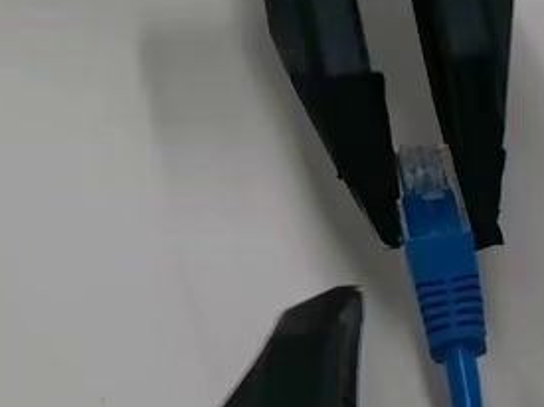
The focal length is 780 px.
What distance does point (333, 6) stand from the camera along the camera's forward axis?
13.3cm

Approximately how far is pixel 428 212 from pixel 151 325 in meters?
0.07

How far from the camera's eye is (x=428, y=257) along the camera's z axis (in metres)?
0.13

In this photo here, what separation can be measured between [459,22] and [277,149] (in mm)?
68

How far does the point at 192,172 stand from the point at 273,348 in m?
0.11

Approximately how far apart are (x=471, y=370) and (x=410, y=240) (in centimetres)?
2.5

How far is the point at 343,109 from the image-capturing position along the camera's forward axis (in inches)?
5.15

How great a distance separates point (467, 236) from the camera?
131 mm

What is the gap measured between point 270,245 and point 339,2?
0.06 metres

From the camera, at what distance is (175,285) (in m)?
0.17

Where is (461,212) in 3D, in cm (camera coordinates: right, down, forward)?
(3.4, 0.2, 13.6)

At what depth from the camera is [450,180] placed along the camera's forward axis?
0.468ft

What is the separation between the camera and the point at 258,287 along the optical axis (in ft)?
0.55

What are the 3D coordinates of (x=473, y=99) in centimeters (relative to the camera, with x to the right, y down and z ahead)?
(3.4, -1.8, 13.0)

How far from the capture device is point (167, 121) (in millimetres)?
195

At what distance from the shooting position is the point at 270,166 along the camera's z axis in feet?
0.61

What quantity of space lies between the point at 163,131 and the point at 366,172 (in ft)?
0.24

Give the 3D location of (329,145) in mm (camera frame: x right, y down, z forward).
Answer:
(10, -10, 132)
